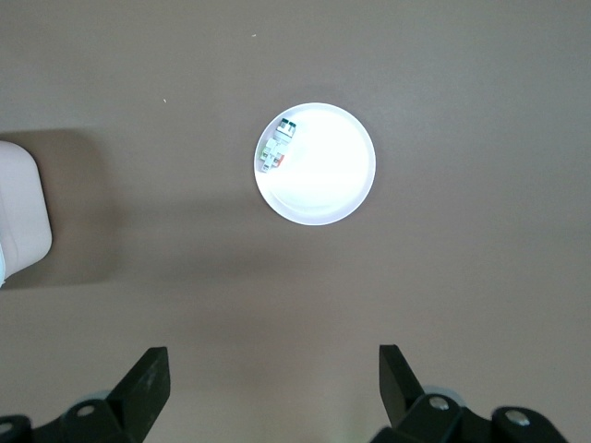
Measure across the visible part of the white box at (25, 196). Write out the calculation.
Physical size ~ 17.6 cm
Endpoints: (25, 151), (25, 267)
Size in the image = 267 - 151 = 116 px
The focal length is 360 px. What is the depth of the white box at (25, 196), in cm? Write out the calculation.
Distance = focal length * physical size / size in the image = 360 * 17.6 / 116 = 54.6 cm
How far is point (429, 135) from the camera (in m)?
0.55
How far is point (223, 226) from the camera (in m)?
0.58
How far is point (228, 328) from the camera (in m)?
0.61
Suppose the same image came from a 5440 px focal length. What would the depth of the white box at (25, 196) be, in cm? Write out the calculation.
Distance = focal length * physical size / size in the image = 5440 * 17.6 / 116 = 825.4 cm
